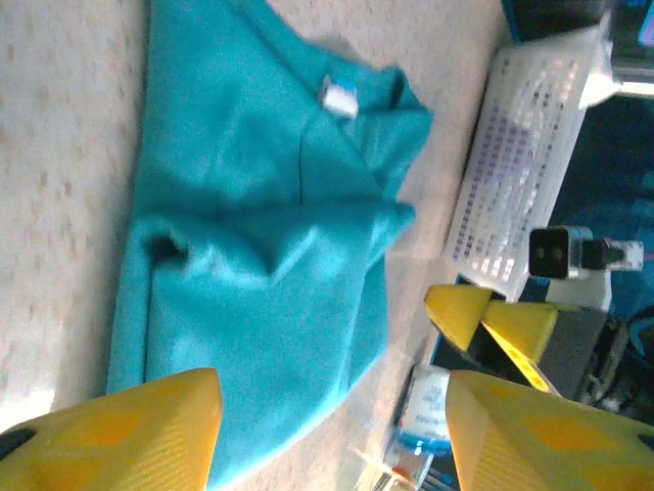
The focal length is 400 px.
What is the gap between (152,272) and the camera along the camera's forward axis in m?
0.137

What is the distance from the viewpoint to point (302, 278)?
18.9cm

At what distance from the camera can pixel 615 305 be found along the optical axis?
640 mm

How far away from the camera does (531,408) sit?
71 mm

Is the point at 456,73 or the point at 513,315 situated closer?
the point at 513,315

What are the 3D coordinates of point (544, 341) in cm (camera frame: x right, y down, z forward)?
(12.6, 5.6, 23.0)

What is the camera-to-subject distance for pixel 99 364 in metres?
0.150

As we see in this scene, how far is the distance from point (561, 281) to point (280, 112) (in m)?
0.256

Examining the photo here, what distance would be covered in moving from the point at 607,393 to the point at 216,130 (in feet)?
1.048

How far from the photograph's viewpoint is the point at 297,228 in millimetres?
171

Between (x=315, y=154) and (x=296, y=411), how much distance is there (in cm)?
13.6

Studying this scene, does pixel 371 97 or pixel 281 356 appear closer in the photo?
pixel 281 356

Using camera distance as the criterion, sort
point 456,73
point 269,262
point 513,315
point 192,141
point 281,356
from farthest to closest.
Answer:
point 456,73 → point 513,315 → point 281,356 → point 269,262 → point 192,141

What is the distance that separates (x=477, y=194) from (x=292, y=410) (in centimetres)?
38.8

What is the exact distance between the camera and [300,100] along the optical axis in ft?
0.605

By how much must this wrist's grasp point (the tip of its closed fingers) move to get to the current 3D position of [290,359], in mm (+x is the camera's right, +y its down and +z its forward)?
(-20, 24, 108)

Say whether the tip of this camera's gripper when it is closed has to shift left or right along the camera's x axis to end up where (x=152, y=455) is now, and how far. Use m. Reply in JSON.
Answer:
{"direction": "left", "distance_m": 0.028}

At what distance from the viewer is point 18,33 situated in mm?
101

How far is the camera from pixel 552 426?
0.070 metres

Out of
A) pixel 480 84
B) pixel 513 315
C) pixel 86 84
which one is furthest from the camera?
pixel 480 84

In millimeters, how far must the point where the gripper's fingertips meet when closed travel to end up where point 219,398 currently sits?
27

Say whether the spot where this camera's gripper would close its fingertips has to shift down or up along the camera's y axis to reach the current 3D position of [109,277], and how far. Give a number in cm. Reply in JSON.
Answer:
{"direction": "up", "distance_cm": 2.2}

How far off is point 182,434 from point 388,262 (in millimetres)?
325

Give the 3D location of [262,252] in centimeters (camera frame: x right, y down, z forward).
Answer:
(-2.6, 0.3, 15.9)

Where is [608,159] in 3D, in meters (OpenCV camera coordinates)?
(0.457, -0.139, 0.639)

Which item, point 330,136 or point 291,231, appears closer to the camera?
point 291,231

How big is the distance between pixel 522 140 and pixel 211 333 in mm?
429
